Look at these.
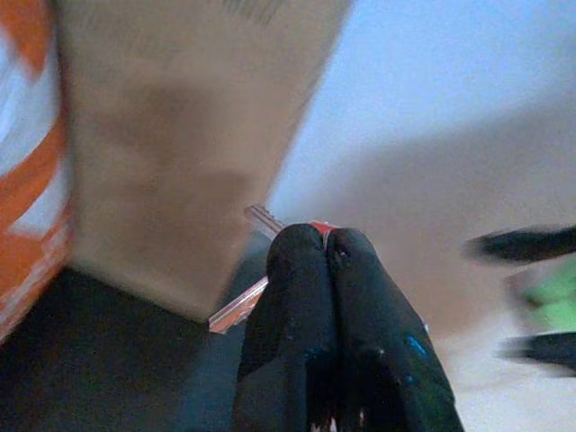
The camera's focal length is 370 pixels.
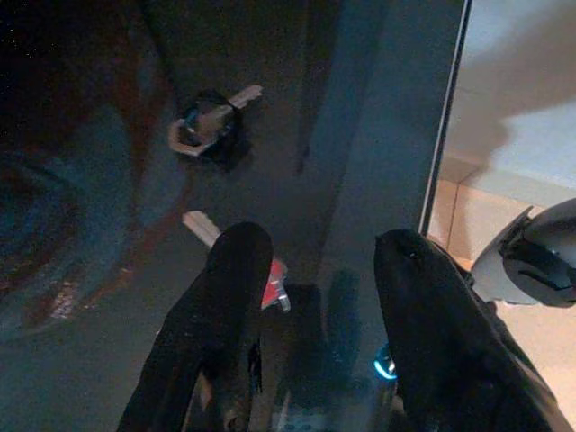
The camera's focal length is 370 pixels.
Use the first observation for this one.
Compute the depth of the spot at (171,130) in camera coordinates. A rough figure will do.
I'd say 255 mm.
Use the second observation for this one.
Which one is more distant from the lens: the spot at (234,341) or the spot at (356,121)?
The farther one is the spot at (356,121).
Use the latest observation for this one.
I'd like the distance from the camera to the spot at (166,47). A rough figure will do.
Its depth is about 187 mm.
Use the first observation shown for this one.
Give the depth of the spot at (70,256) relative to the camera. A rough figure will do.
Around 349 mm.
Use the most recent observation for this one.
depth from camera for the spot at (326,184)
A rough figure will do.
The depth is 167 mm.
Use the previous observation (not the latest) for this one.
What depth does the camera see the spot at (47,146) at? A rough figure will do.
235 mm or so.
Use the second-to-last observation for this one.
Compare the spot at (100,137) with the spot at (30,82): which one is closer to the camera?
Pretty sure it's the spot at (30,82).
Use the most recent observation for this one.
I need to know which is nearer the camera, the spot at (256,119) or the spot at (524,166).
The spot at (256,119) is closer.
